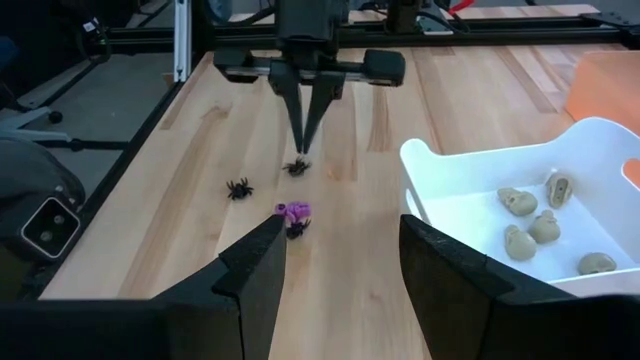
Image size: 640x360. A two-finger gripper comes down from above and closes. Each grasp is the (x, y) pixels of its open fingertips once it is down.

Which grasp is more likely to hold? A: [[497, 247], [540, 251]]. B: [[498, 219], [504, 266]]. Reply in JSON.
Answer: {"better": "A", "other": "slips"}

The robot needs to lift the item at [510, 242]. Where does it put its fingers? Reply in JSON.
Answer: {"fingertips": [[496, 241], [538, 250]]}

